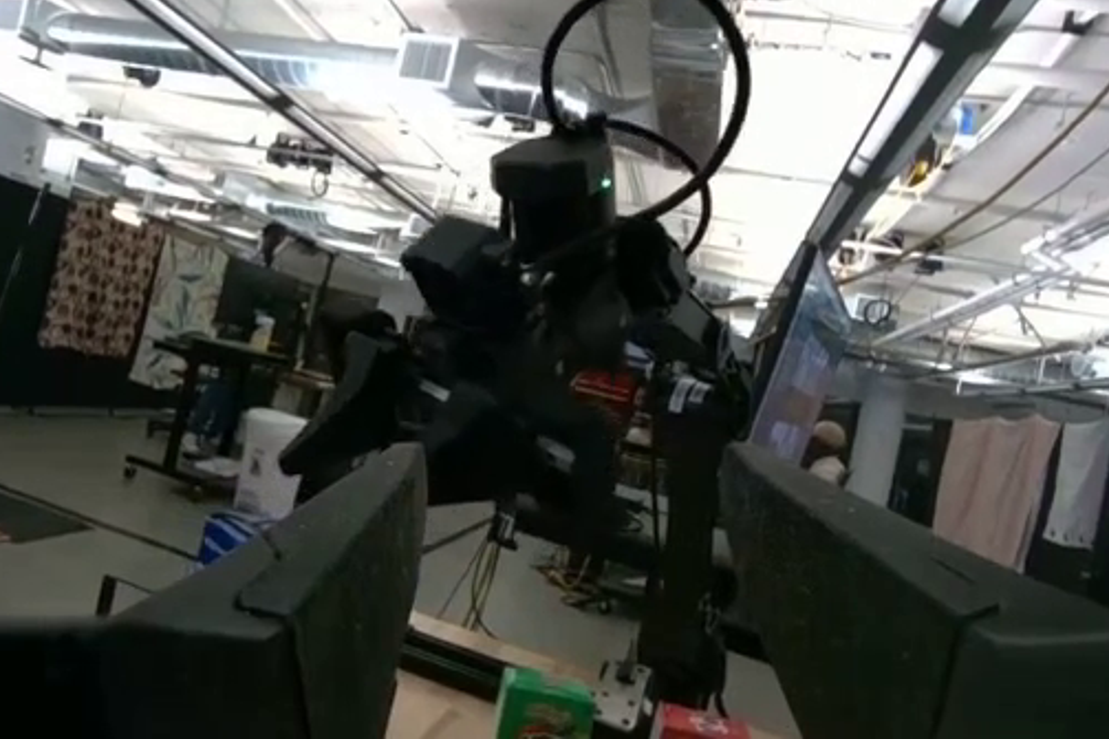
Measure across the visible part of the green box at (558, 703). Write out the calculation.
Physical size: about 7.4 cm
Edges: (499, 703), (591, 703)
Apparent size = 591 - 499 = 92 px
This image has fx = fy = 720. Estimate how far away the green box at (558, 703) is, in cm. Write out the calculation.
Depth = focal length * physical size / apparent size = 720 * 7.4 / 92 = 57.9 cm
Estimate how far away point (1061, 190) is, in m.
3.747
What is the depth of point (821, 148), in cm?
391.8
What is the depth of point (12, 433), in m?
4.617
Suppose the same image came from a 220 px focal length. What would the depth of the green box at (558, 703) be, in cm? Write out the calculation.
Depth = focal length * physical size / apparent size = 220 * 7.4 / 92 = 17.7 cm
